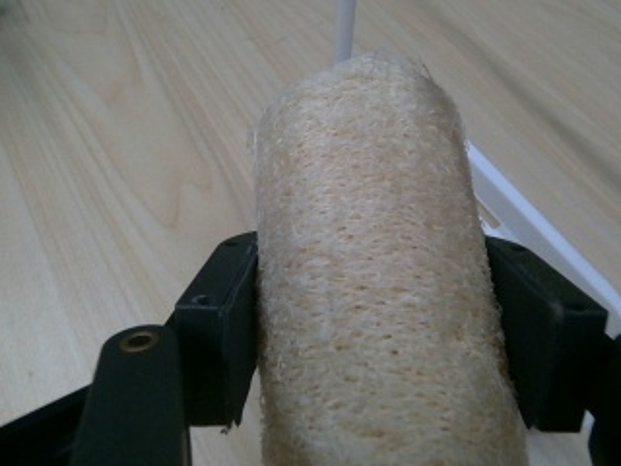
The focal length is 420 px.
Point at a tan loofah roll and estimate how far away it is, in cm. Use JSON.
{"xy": [387, 391], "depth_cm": 6.4}
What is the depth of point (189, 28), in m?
0.23
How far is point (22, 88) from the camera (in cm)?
21.1
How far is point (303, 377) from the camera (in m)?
0.07
